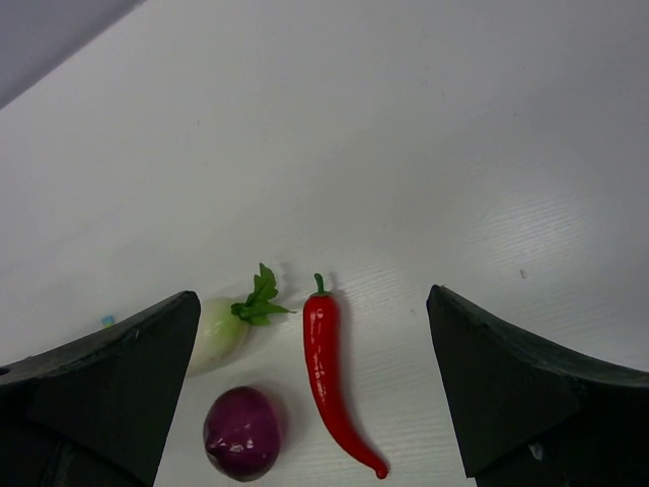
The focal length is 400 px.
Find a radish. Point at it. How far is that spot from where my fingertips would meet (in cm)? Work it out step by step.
Where the fingertips would meet: pixel (312, 298), depth ≈ 14.9 cm
Radish: pixel (226, 320), depth ≈ 35.6 cm
Ahead = object depth − fingertip depth = 35.6 − 14.9 = 20.7 cm
Right of the fingertips ≈ -8.4 cm
Down from the fingertips ≈ 4.6 cm
Total distance = √(ahead² + right² + down²) = √(20.7² + (-8.4)² + 4.6²) = 22.8 cm
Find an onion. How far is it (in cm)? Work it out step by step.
Location: (241, 428)
Edge pixels: (207, 415), (279, 451)
Size in the image = √((279 − 207)² + (451 − 415)²) = 80 px
Physical size ≈ 7.0 cm
Distance = focal length × physical size / size in the image = 400 × 7.0 / 80 = 35.0 cm
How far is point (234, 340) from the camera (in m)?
0.361
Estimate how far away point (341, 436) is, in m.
0.338
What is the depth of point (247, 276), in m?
0.404
